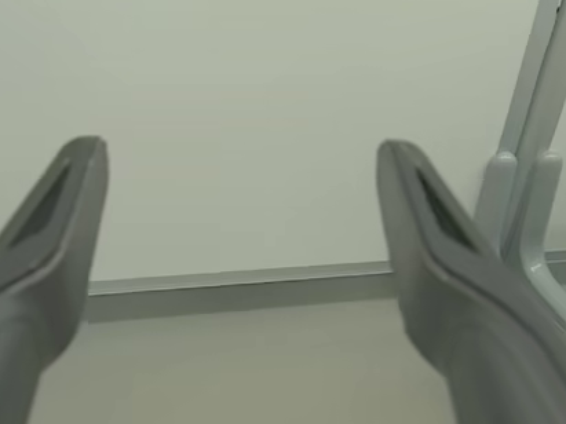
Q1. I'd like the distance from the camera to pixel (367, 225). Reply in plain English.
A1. The depth of pixel (367, 225) is 83.6 cm.

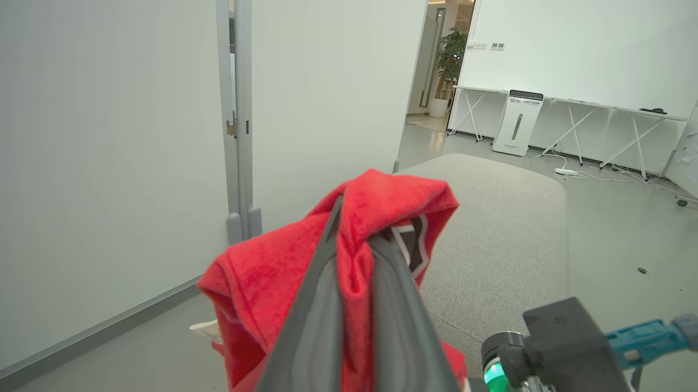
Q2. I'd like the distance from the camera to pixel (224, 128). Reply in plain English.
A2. The depth of pixel (224, 128) is 64.1 cm.

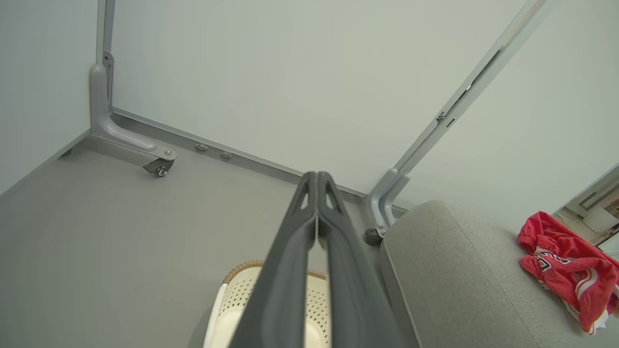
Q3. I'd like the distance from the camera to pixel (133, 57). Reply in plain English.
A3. The depth of pixel (133, 57) is 57.4 cm.

